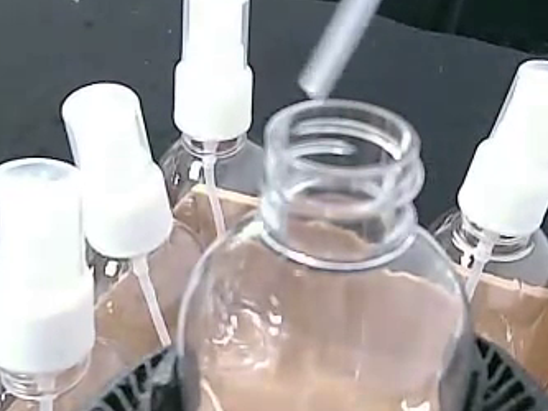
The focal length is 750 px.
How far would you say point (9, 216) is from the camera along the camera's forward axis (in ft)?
0.443

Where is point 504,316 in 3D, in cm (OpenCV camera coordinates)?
(6.4, 3.1, 20.4)

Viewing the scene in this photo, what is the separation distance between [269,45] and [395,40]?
0.074 metres

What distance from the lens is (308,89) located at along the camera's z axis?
0.391m

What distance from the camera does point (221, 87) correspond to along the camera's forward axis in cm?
20.3

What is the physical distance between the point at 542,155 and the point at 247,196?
0.289 feet

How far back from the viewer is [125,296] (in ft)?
0.625

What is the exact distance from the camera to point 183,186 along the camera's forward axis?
0.731 feet

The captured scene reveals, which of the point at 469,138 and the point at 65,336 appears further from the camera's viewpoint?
the point at 469,138

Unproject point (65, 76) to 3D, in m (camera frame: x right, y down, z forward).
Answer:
(-0.106, -0.066, 0.389)

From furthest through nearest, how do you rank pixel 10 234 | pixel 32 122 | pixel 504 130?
pixel 32 122 > pixel 504 130 > pixel 10 234

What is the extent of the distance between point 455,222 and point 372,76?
0.212 metres

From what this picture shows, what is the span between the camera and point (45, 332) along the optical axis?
0.472 feet

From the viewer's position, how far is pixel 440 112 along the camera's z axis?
383mm

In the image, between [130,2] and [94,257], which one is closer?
[94,257]

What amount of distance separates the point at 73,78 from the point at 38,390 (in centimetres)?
26.4

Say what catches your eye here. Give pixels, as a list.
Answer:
- clear open-necked bottle (325,387)

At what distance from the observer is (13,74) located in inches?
15.39
